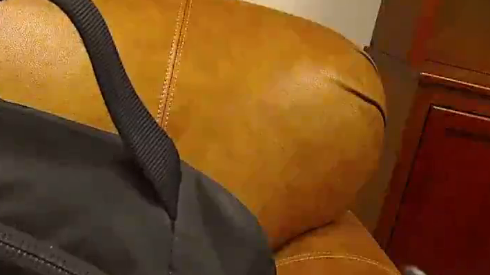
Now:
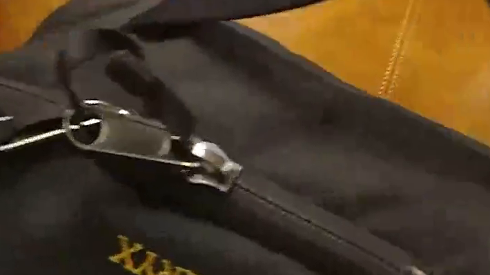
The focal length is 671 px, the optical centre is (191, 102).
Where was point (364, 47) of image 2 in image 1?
[141, 75]
